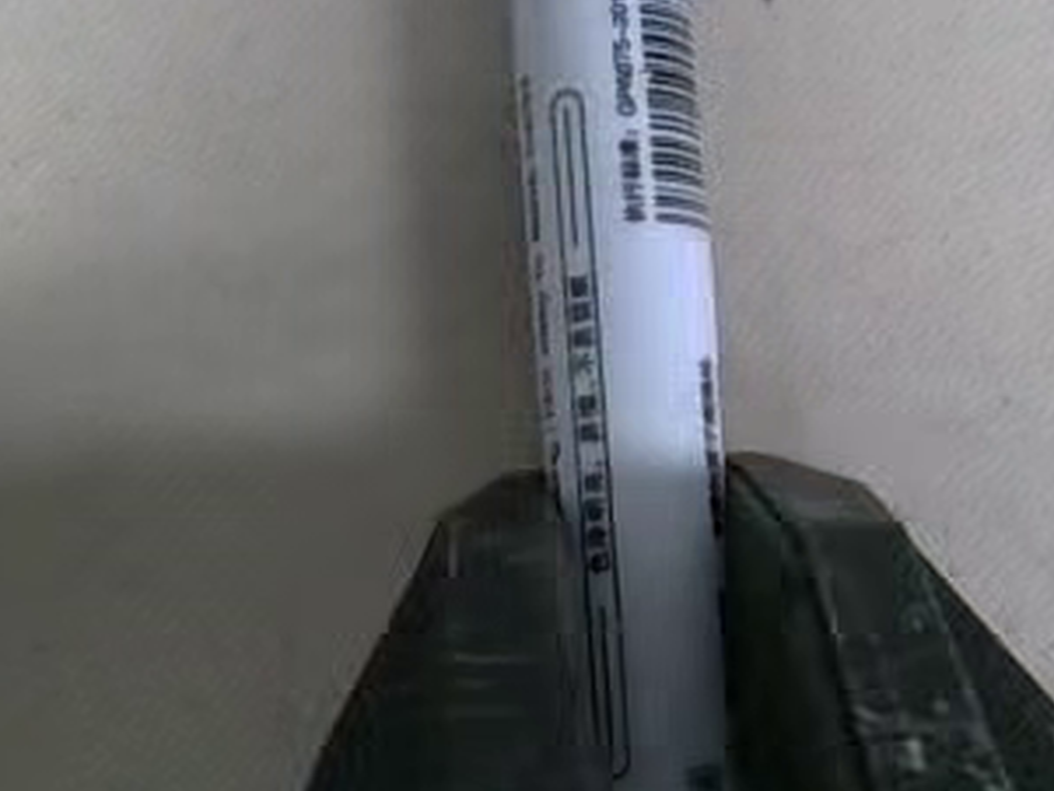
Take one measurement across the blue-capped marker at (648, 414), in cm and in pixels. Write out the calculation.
Actual size ≈ 1.2 cm
Opposite edges: (540, 423), (718, 409)
Apparent size = √((718 - 540)² + (423 - 409)²) = 179 px
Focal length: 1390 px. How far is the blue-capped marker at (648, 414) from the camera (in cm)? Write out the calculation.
Depth = focal length × actual size / apparent size = 1390 × 1.2 / 179 = 9.3 cm
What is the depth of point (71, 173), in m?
0.12
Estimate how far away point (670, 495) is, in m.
0.09
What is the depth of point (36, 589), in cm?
11.9
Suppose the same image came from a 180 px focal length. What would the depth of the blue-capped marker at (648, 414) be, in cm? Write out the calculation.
Depth = focal length × actual size / apparent size = 180 × 1.2 / 179 = 1.2 cm
